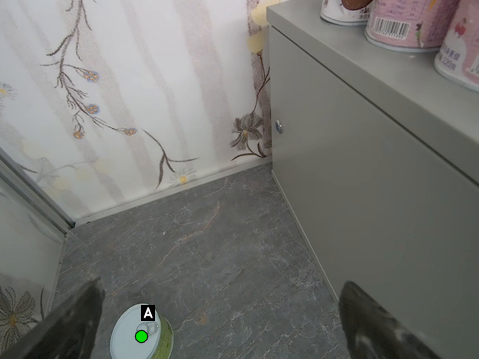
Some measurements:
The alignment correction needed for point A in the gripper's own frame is 11.1cm to the left and 28.9cm down.
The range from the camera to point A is 34.5cm.
